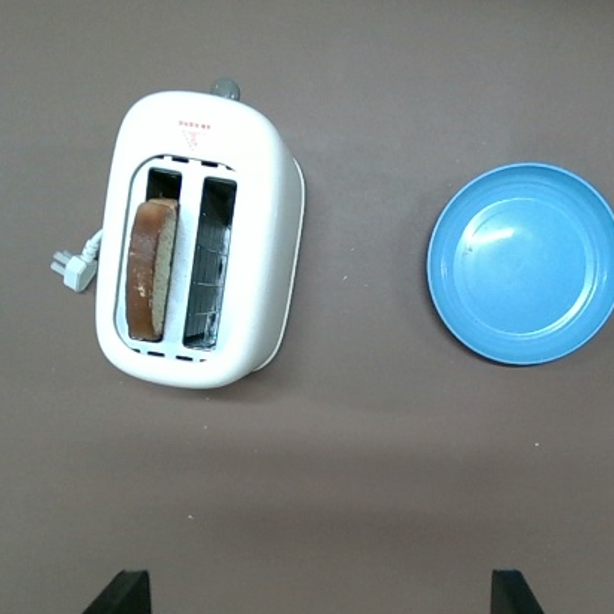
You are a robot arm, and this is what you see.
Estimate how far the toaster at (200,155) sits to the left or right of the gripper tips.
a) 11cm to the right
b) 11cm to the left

b) 11cm to the left

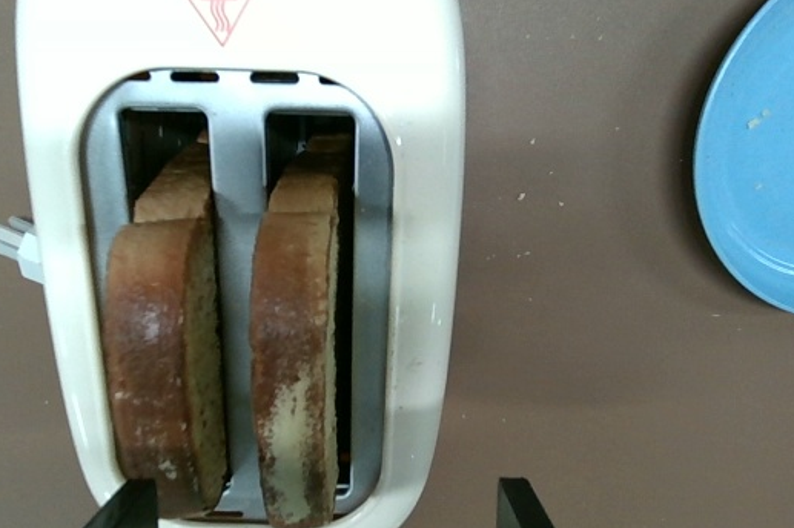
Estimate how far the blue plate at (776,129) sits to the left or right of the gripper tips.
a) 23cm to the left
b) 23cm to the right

b) 23cm to the right

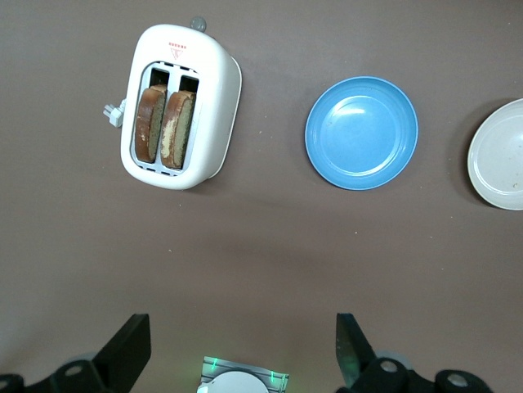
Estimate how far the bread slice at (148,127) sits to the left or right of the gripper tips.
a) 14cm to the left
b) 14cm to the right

a) 14cm to the left

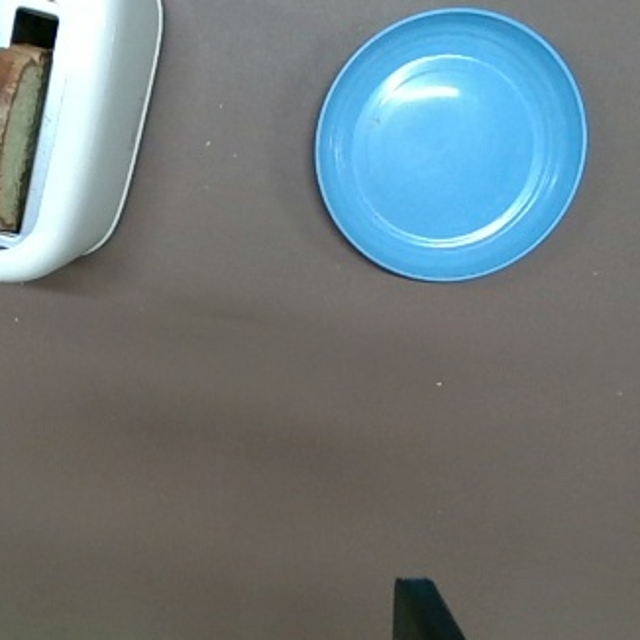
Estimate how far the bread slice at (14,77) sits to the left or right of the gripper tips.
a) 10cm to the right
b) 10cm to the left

b) 10cm to the left

